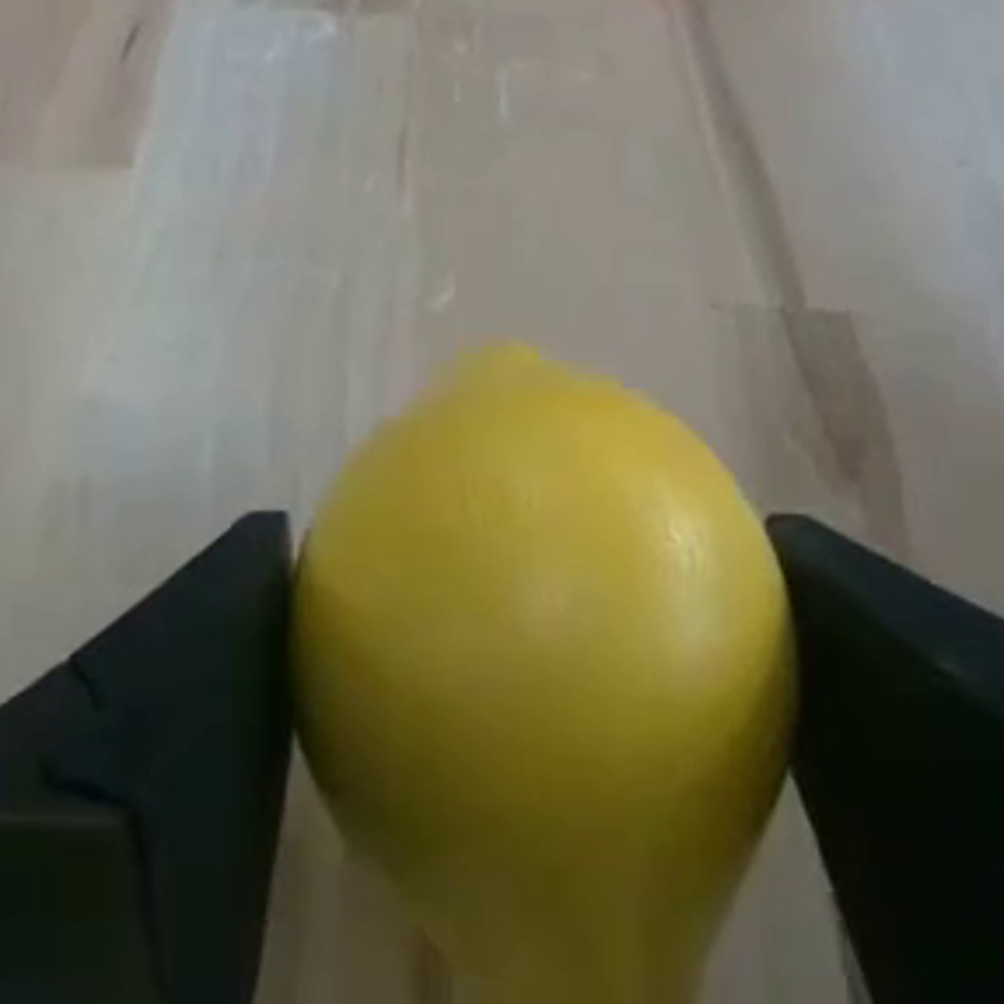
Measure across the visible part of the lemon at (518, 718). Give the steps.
Actual span: about 4.6 cm
Edge pixels: (427, 929), (654, 406)
Apparent span = sqrt((654 - 427)^2 + (929 - 406)^2) = 570 px
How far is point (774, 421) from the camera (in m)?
0.159
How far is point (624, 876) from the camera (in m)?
0.084
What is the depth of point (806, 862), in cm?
12.1
